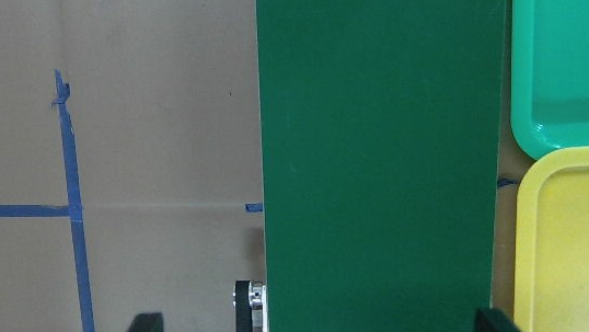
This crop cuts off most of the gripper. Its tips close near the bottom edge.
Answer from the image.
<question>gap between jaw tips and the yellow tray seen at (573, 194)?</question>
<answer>31.1 cm</answer>
